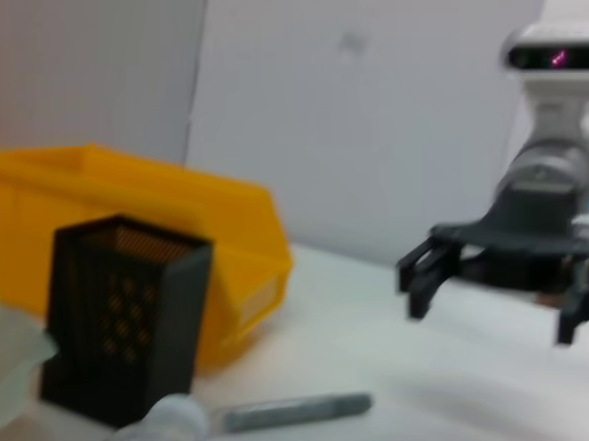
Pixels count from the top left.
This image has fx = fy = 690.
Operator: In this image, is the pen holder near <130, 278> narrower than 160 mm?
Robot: yes
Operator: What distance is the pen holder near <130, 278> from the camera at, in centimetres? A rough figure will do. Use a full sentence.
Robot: Looking through the camera, the pen holder near <130, 278> is about 38 cm away.
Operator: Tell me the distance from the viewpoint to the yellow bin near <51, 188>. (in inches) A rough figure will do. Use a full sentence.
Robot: Relative to the camera, the yellow bin near <51, 188> sits at a depth of 20 in.
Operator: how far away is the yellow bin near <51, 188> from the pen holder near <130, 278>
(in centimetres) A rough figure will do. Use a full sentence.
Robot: The vector from the pen holder near <130, 278> to the yellow bin near <51, 188> has a length of 16 cm.
